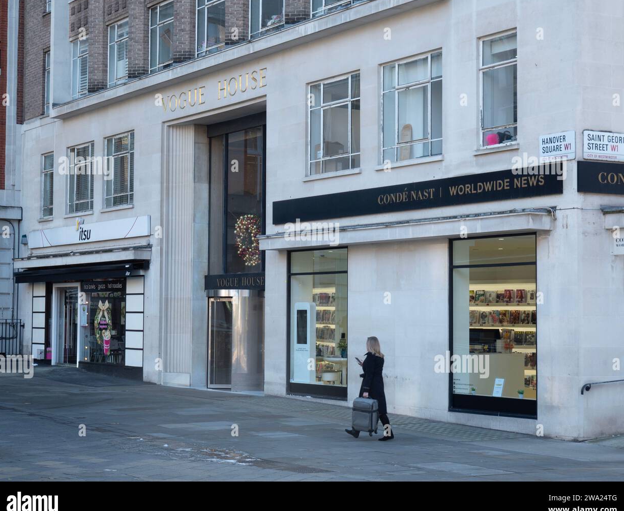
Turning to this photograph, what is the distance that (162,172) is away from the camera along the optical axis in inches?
1002

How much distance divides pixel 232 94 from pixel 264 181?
2316 mm

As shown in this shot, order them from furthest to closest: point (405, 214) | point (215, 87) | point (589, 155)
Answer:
point (215, 87) > point (405, 214) > point (589, 155)

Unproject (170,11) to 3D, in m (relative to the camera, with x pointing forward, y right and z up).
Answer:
(25.94, -3.96, 6.84)

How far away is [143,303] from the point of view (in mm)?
26013

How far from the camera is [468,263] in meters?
17.4

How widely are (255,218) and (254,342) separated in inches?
127

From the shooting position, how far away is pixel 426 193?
17814 mm

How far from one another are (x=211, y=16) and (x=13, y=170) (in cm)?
1238

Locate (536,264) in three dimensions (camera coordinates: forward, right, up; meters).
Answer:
(15.87, 3.84, -0.15)

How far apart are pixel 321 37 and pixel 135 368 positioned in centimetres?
1112

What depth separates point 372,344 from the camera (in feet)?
49.8

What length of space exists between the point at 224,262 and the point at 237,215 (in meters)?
1.31

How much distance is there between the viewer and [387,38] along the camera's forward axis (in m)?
18.9

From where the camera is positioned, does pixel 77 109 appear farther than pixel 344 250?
Yes

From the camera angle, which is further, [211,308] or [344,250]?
[211,308]

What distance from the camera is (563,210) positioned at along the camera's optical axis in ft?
50.3

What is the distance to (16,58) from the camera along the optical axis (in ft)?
109

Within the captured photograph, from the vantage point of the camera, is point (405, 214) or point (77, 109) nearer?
point (405, 214)

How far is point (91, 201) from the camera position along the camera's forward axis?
2881 centimetres

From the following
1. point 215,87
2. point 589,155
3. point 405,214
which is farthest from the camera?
point 215,87

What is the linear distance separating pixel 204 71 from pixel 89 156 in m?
6.96

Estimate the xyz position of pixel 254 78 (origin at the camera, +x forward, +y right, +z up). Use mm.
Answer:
(22504, -1396, 4313)
